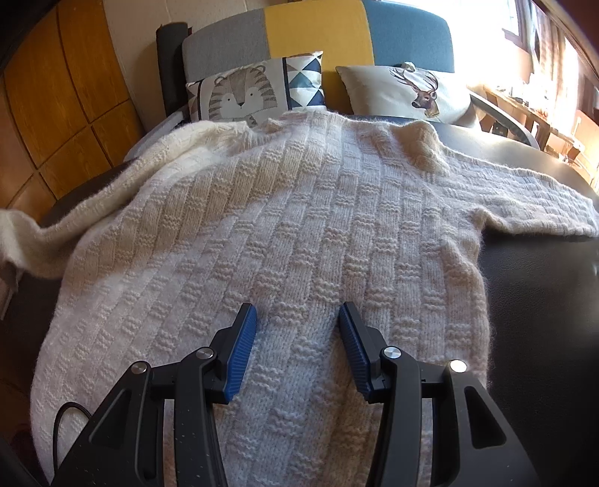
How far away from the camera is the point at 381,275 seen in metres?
0.134

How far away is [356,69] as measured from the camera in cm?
57.7

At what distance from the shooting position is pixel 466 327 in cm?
10.4

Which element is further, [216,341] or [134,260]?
[134,260]

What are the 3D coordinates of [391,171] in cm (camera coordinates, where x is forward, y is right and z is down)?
(19.6, 9.0, -7.5)

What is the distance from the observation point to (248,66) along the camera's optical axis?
618mm

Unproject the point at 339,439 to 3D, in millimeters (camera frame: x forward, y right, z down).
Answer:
(82, 21, 91)

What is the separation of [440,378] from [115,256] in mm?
240

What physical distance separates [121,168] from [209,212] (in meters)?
0.455

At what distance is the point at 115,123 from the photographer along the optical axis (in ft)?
2.831

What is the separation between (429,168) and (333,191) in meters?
0.110

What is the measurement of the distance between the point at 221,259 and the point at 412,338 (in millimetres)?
131

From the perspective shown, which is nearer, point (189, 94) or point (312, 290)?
point (312, 290)

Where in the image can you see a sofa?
[314,26]

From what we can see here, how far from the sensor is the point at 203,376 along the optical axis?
0.224ft

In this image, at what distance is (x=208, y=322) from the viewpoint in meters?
0.126

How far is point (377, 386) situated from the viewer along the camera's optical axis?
0.219 ft

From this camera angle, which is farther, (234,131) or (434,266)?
(234,131)
